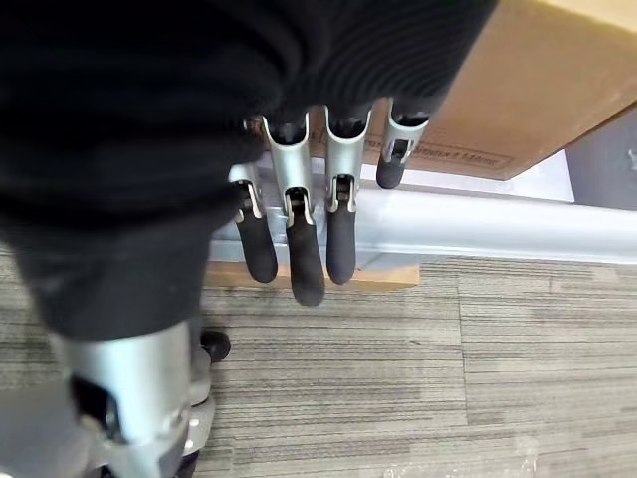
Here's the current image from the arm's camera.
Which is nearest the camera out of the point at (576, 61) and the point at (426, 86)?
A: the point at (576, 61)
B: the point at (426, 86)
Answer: B: the point at (426, 86)
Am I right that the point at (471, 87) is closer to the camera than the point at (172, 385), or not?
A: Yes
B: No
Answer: B: No
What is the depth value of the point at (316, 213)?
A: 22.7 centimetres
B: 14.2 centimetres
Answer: B: 14.2 centimetres
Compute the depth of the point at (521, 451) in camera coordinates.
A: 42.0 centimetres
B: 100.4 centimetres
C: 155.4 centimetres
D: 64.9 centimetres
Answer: D: 64.9 centimetres
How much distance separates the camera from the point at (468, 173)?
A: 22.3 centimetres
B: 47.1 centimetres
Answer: A: 22.3 centimetres
